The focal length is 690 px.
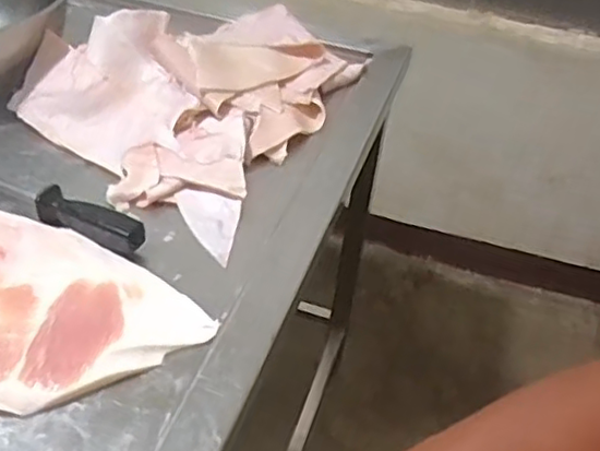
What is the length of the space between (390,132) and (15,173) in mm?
1043

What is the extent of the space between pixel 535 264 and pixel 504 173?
29.2 centimetres

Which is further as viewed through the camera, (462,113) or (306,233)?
(462,113)

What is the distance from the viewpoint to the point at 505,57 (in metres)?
1.444

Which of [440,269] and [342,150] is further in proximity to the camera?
[440,269]

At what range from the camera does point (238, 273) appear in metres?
0.709

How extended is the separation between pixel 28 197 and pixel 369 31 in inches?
38.83

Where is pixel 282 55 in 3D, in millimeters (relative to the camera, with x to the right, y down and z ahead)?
(-25, -242, 986)

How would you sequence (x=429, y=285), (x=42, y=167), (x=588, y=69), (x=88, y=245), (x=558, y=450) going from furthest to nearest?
(x=429, y=285) > (x=588, y=69) > (x=42, y=167) > (x=88, y=245) > (x=558, y=450)

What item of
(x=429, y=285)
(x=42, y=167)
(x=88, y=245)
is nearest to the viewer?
(x=88, y=245)

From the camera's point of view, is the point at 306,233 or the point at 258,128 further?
the point at 258,128

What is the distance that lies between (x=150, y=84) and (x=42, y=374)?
0.437 m

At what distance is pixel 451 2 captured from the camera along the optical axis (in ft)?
4.859

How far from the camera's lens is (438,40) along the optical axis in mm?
1446

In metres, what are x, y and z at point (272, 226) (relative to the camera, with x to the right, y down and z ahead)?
(-0.030, 0.001, 0.769)

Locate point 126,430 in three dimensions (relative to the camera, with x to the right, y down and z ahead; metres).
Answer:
(-0.140, 0.166, 0.565)

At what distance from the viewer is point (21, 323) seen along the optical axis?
0.621 meters

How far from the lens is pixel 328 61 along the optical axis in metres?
1.017

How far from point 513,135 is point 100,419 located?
1267 mm

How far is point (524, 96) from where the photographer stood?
149.6 cm

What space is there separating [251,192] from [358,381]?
852mm

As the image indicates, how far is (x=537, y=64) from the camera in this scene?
1.434 metres

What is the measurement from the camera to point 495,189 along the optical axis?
171.7cm
